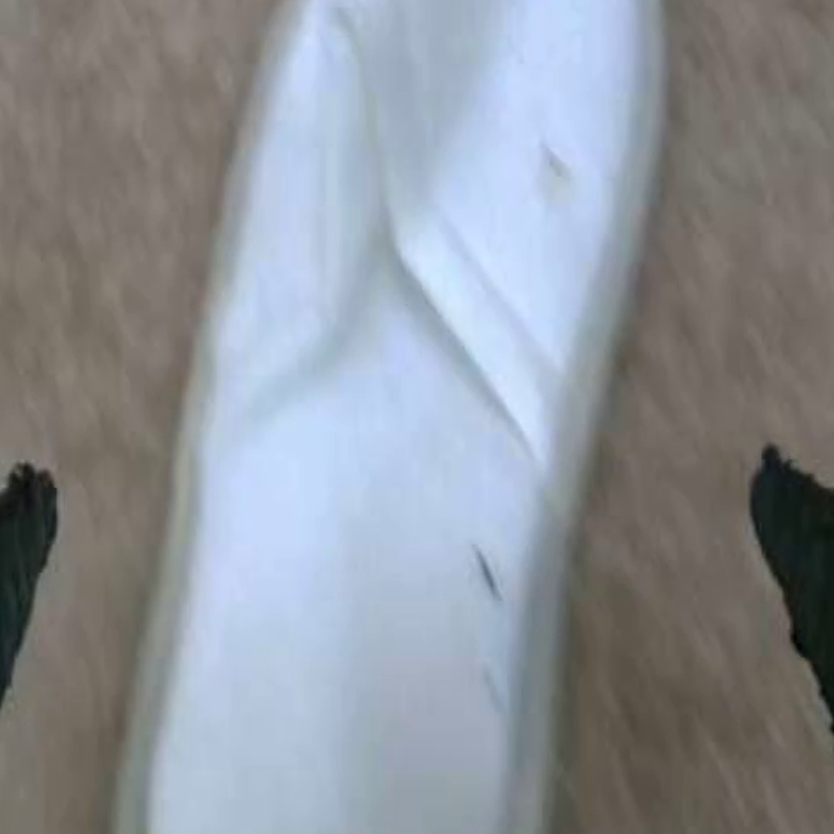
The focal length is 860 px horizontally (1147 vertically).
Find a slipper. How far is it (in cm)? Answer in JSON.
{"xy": [334, 817], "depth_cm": 16.5}
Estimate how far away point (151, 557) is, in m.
0.211
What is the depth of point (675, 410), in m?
0.213
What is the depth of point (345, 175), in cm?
21.3
